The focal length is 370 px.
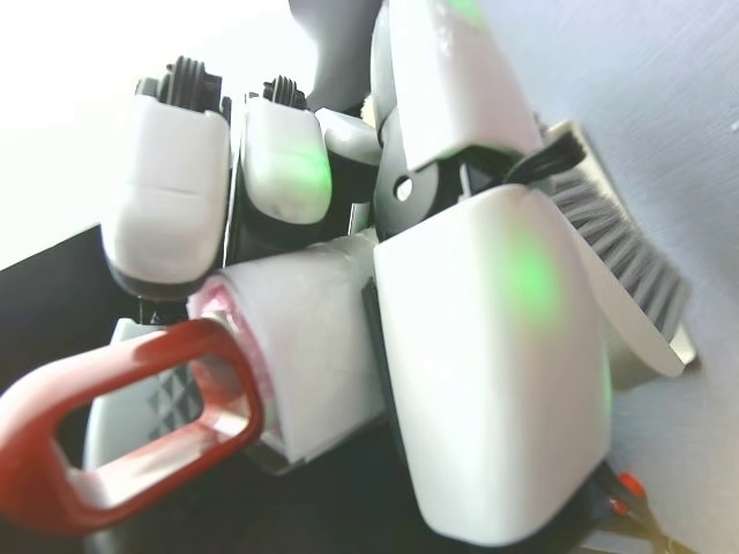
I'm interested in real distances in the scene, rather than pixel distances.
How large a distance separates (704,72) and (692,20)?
2.4 centimetres

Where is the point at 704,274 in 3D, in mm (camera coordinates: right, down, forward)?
(194, -8, 205)

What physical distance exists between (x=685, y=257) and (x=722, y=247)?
22 millimetres

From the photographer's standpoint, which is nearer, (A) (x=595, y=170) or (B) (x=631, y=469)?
(A) (x=595, y=170)

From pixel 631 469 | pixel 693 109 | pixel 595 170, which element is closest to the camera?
pixel 693 109

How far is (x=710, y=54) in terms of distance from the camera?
156 mm

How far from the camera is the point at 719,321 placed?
0.210 m

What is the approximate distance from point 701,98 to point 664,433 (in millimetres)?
267

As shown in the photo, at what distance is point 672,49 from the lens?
0.553 ft

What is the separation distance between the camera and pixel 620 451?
374 millimetres

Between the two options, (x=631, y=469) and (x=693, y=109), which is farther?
(x=631, y=469)

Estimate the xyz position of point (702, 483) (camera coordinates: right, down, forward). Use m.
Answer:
(0.270, 0.160, 0.284)

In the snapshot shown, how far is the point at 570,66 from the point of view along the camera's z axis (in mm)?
221

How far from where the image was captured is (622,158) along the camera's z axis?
21.7 cm

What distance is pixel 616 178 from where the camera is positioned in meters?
0.228

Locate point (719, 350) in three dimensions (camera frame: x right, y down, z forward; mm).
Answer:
(217, 39, 218)

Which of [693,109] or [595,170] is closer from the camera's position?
[693,109]

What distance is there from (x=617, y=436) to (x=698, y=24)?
36.0 centimetres

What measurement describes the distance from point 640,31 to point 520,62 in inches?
3.45

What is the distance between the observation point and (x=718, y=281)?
0.200 m

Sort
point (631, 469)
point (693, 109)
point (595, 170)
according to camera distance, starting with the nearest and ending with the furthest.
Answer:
point (693, 109) → point (595, 170) → point (631, 469)

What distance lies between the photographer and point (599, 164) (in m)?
0.233

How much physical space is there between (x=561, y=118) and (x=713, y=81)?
0.091 metres
